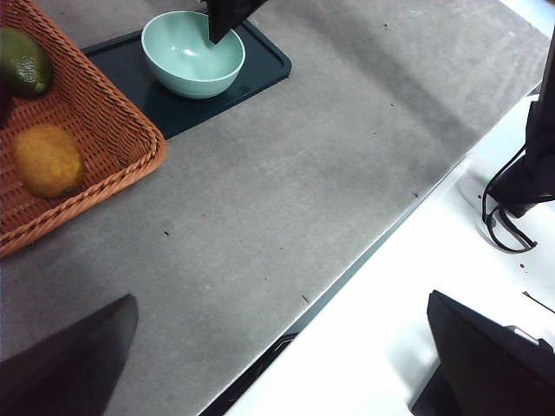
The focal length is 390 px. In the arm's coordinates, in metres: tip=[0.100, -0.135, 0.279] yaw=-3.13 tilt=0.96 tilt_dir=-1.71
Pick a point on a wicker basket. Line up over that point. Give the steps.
Wicker basket: pixel (122, 145)
Where the gripper would land: (219, 410)
Gap right in the picture ≈ -0.125 m
Gap up in the picture ≈ 0.241 m
Picture right, in the arm's axes = (cos(yaw), sin(yaw)) = (cos(-3.13), sin(-3.13)) = (-1.000, -0.012)
Picture up, in the arm's axes = (-sin(yaw), cos(yaw)) = (0.012, -1.000)
Move = gap right * picture right + gap up * picture up = -0.125 * (-1.000, -0.012) + 0.241 * (0.012, -1.000) = (0.128, -0.239) m
Goal = tip + move = (0.100, -0.135) + (0.128, -0.239) = (0.228, -0.374) m
Length of the move = sqrt(0.128^2 + (-0.239)^2) = 0.271 m
Lined up before moving (within 0.02 m)? 0.271 >= 0.02, so no
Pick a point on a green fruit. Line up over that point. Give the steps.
Green fruit: pixel (26, 64)
Where the gripper would land: (219, 410)
Gap right in the picture ≈ -0.226 m
Gap up in the picture ≈ 0.297 m
Picture right, in the arm's axes = (cos(yaw), sin(yaw)) = (cos(-3.13), sin(-3.13)) = (-1.000, -0.012)
Picture up, in the arm's axes = (-sin(yaw), cos(yaw)) = (0.012, -1.000)
Move = gap right * picture right + gap up * picture up = -0.226 * (-1.000, -0.012) + 0.297 * (0.012, -1.000) = (0.230, -0.294) m
Goal = tip + move = (0.100, -0.135) + (0.230, -0.294) = (0.330, -0.429) m
Length of the move = sqrt(0.230^2 + (-0.294)^2) = 0.373 m
Lined up before moving (within 0.02 m)? 0.373 >= 0.02, so no
